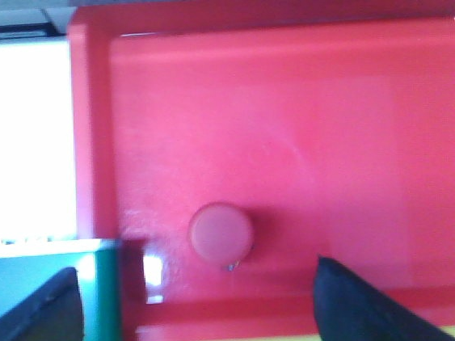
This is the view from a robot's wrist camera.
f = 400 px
gripper line to the red tray at 315,127, vertical (wrist cam) = up by 0.1 inches
the red tray at 315,127 depth along approach from the gripper tips = 8.4 inches
the red tray at 315,127 lateral offset from jaws = right by 3.6 inches
